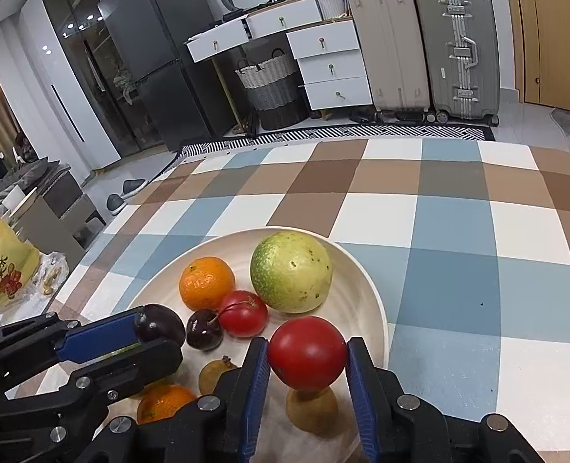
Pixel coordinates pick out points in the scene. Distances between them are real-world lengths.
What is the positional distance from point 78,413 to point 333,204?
266 mm

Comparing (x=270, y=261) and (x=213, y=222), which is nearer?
(x=270, y=261)

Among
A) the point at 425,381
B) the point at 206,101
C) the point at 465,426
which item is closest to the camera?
the point at 465,426

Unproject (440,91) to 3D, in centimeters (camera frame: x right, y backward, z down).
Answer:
(79.1, -131.1, -77.3)

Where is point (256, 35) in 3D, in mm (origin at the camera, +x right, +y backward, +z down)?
(-187, -1478, -1156)

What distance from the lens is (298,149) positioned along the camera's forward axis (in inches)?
15.99

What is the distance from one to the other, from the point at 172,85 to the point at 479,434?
2.352m

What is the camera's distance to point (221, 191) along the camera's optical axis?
0.392m

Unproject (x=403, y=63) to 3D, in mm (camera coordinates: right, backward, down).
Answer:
(595, -1325, -915)

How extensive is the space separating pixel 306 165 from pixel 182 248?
6.95 inches

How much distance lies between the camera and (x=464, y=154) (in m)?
0.288

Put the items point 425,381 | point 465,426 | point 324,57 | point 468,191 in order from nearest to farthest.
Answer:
point 465,426 → point 425,381 → point 468,191 → point 324,57

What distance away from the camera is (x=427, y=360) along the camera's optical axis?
0.497 feet

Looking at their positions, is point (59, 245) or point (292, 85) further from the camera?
point (292, 85)

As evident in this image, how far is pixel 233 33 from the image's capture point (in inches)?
58.84

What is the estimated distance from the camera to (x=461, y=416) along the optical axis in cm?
11.9

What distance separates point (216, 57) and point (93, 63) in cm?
146.8

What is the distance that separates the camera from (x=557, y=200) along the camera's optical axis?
19.6cm

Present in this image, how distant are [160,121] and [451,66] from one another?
2.111 m

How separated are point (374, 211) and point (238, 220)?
5.71 inches

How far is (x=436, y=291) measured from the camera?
18.4 cm

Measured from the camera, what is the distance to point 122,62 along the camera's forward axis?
2.113 m

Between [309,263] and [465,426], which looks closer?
[465,426]
